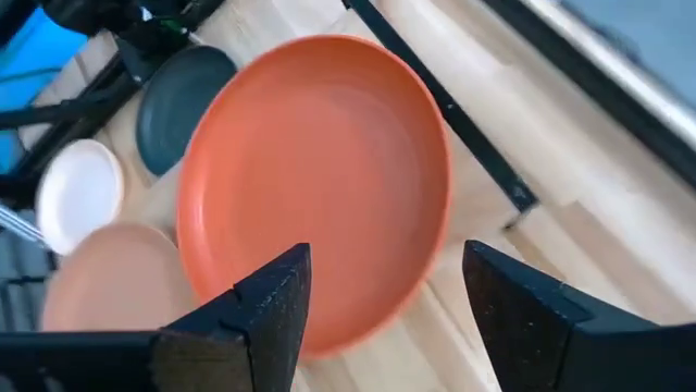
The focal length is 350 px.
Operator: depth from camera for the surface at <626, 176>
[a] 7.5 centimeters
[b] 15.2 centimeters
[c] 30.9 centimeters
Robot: c
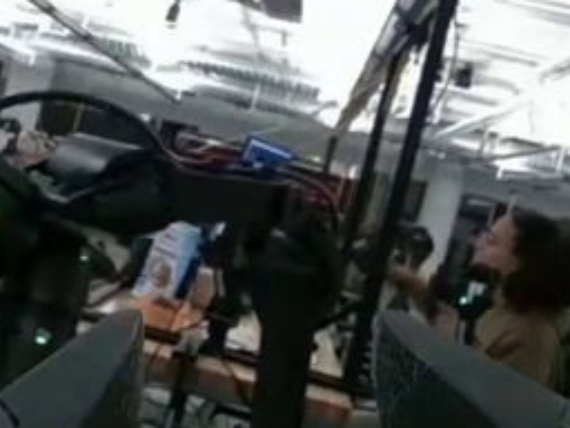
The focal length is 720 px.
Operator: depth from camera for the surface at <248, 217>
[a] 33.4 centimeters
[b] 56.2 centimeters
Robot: b
